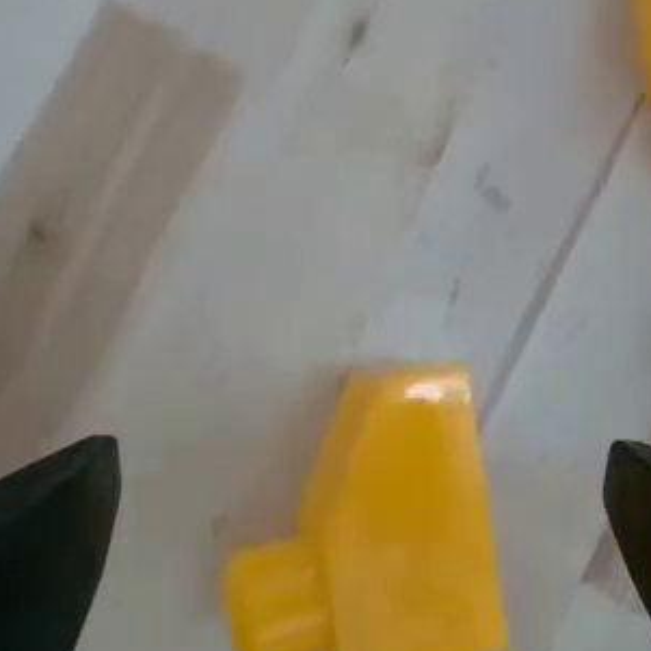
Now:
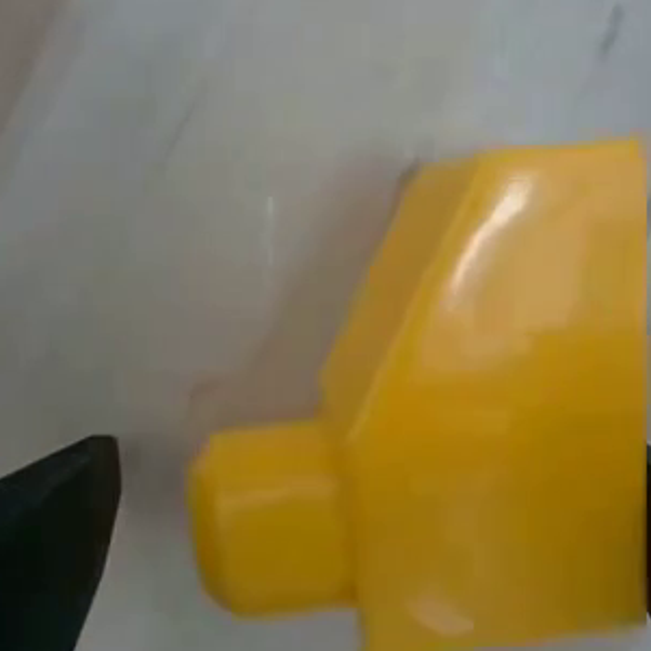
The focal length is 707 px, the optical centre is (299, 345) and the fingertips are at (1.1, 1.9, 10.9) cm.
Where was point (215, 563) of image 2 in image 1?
[243, 636]
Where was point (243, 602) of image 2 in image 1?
out of view
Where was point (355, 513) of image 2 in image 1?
[328, 596]
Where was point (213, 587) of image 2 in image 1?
out of view
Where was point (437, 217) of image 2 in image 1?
[363, 407]
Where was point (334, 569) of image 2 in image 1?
[318, 631]
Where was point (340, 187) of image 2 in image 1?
[305, 386]
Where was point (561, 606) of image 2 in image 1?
[463, 640]
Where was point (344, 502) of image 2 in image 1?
[320, 590]
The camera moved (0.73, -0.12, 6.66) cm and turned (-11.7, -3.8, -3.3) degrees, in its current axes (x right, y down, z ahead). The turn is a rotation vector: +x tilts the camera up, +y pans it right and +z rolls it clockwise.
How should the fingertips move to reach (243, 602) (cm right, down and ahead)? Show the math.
Match in image 1: out of view, so can't triangulate
Estimated depth ~ 9.4 cm
Right of the camera = (x - centre x) * depth / focal length = (243 - 299) * 9.4 / 707 = -0.7 cm
Down from the camera = (y - centre y) * depth / focal length = (602 - 345) * 9.4 / 707 = 3.4 cm
Offset = (right, down, depth) - fingertips = (-0.7, 3.4, 9.4) - (1.1, 1.9, 10.9) = (-1.8, 1.5, -1.5) cm
Between the fingers? yes
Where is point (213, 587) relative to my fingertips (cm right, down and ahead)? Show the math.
Match in image 1: out of view, so can't triangulate
Estimated depth ~ 9.5 cm
Right of the camera = (x - centre x) * depth / focal length = (213 - 299) * 9.5 / 707 = -1.2 cm
Down from the camera = (y - centre y) * depth / focal length = (587 - 345) * 9.5 / 707 = 3.3 cm
Offset = (right, down, depth) - fingertips = (-1.2, 3.3, 9.5) - (1.1, 1.9, 10.9) = (-2.3, 1.4, -1.4) cm
Between the fingers? maybe
